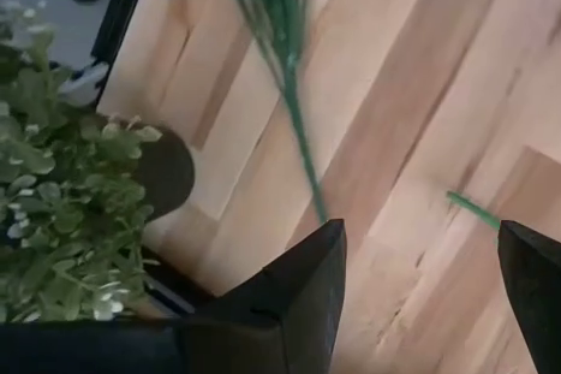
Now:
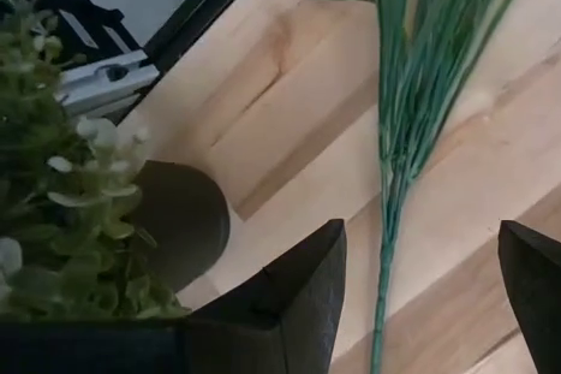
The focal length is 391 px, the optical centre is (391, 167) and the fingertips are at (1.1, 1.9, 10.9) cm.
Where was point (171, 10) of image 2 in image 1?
[100, 21]
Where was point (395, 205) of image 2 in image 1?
[291, 91]
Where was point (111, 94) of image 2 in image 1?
[79, 91]
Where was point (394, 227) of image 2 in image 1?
[296, 106]
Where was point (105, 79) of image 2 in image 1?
[68, 81]
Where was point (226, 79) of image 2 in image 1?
[155, 50]
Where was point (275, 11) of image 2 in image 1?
out of view
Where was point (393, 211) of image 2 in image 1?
[291, 96]
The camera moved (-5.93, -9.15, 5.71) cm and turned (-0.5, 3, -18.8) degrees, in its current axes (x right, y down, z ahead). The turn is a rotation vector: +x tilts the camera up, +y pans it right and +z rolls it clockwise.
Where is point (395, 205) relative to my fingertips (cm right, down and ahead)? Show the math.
Same point in image 1: (291, 91)
Lens distortion: small
Corrected for the turn = (291, 91) rotated by (0.5, -3, 18.8) degrees = (300, 55)
Parallax in y = 55 - 205 = -150 px
Pixels from centre = 55 - 167 = -112 px
Depth = (focal length · move down - pixels from centre · move ahead) / parallax = (391 · (-9.15) - (-112) · 5.71) / (-150) = (-3577.65 - (-639.52)) / (-150) = -2938.13 / (-150) = 19.6 cm
Right of the camera = (x - centre x) · depth / focal length = (395 - 391) · 19.6 / 391 = 0.2 cm
Down from the camera = (y - centre y) · depth / focal length = (205 - 167) · 19.6 / 391 = 1.9 cm
From the fingertips = (right, down, depth) - fingertips = (0.2, 1.9, 19.6) - (1.1, 1.9, 10.9) = (-0.9, 0.0, 8.7) cm
Between the fingers? no
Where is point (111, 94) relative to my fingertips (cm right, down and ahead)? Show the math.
Same point in image 1: (79, 91)
Lens distortion: small
Corrected for the turn = (79, 91) rotated by (0.5, -3, 18.8) degrees = (88, -20)
Parallax in y = -20 - 94 = -114 px
Pixels from centre = -20 - 167 = -187 px
Depth = (focal length · move down - pixels from centre · move ahead) / parallax = (391 · (-9.15) - (-187) · 5.71) / (-114) = (-3577.65 - (-1067.77)) / (-114) = -2509.88 / (-114) = 22.0 cm
Right of the camera ≈ -16.0 cm
Down from the camera ≈ -4.1 cm
From the fingertips = (right, down, depth) - fingertips = (-16.0, -4.1, 22.0) - (1.1, 1.9, 10.9) = (-17.1, -6.0, 11.1) cm
Between the fingers? no
